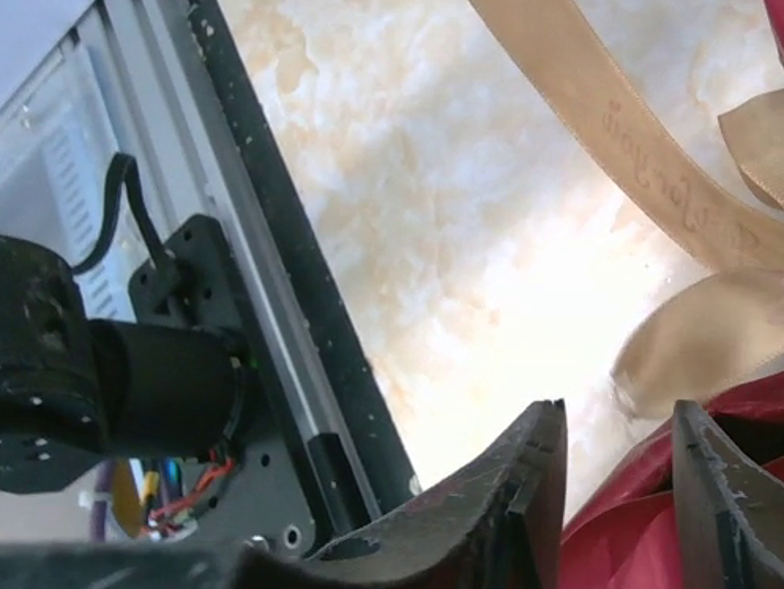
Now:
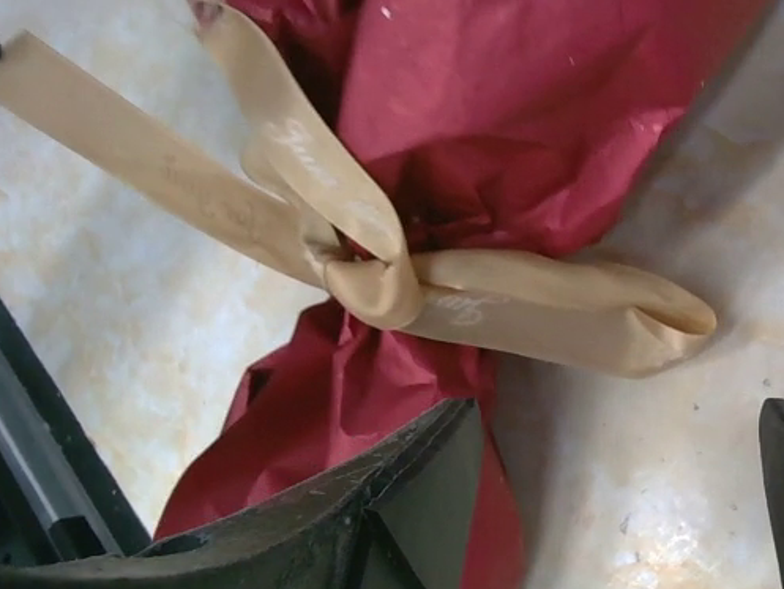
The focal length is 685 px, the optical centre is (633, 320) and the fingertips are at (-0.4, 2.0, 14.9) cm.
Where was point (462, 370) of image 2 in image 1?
out of view
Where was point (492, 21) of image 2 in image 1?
out of view
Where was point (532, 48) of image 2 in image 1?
out of view
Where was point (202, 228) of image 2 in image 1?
[633, 196]
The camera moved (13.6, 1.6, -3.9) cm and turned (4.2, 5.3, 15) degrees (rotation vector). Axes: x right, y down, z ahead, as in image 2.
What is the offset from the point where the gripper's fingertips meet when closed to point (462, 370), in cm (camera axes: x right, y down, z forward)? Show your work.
In image 1: out of view, so can't triangulate
Depth by eye ≈ 20.6 cm
Right of the camera = (x - centre x) × depth / focal length = (462 - 633) × 20.6 / 685 = -5.1 cm
Down from the camera = (y - centre y) × depth / focal length = (370 - 320) × 20.6 / 685 = 1.5 cm
From the fingertips = (right, down, depth) - fingertips = (-5.1, 1.5, 20.6) - (-0.4, 2.0, 14.9) = (-4.7, -0.5, 5.7) cm
Between the fingers? no
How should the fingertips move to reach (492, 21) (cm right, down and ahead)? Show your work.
In image 1: out of view, so can't triangulate
Depth by eye ≈ 15.2 cm
Right of the camera = (x - centre x) × depth / focal length = (492 - 633) × 15.2 / 685 = -3.1 cm
Down from the camera = (y - centre y) × depth / focal length = (21 - 320) × 15.2 / 685 = -6.6 cm
From the fingertips = (right, down, depth) - fingertips = (-3.1, -6.6, 15.2) - (-0.4, 2.0, 14.9) = (-2.7, -8.6, 0.3) cm
Between the fingers? no
